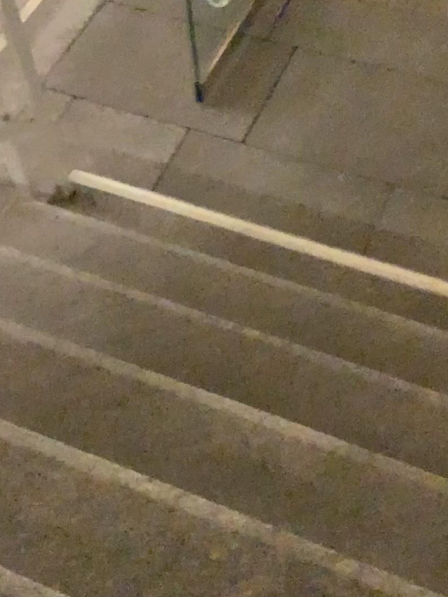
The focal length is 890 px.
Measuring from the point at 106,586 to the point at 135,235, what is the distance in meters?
1.42

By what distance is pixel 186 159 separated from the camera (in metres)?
3.29

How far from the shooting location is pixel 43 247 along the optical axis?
8.79 ft

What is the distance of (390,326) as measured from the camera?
2545 mm

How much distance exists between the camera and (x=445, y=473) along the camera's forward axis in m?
2.01

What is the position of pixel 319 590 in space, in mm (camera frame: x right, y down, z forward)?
(170, 516, 1593)

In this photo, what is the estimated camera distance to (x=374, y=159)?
3.26 metres

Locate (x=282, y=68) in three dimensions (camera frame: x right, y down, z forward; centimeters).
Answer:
(23, -93, 357)

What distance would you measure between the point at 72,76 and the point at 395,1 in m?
1.40

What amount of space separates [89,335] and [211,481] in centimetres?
57

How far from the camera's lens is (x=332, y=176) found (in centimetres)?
322

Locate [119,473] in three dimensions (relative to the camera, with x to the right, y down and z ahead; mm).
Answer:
(-203, 338, 1747)

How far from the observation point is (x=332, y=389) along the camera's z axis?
7.27ft

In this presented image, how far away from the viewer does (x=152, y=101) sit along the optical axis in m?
3.49

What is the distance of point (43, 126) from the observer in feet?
11.0

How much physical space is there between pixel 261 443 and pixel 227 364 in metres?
0.32
